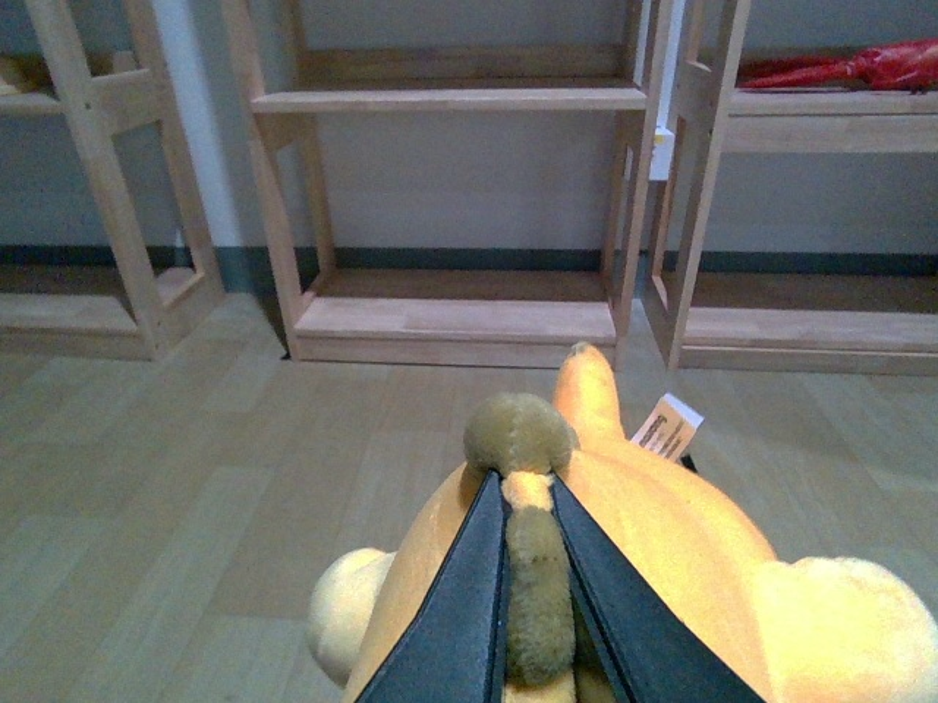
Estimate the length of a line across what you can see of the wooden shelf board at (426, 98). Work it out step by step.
Actual size ≈ 65.3 cm
Edge pixels: (254, 100), (644, 96)
Apparent size = √((644 - 254)² + (100 - 96)²) = 390 px
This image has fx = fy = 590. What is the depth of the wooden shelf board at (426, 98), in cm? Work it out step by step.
Depth = focal length × actual size / apparent size = 590 × 65.3 / 390 = 98.8 cm
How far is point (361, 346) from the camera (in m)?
1.191
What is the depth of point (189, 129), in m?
1.285
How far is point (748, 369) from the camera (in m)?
1.127
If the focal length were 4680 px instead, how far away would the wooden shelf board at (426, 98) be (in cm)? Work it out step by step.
Depth = focal length × actual size / apparent size = 4680 × 65.3 / 390 = 783.6 cm
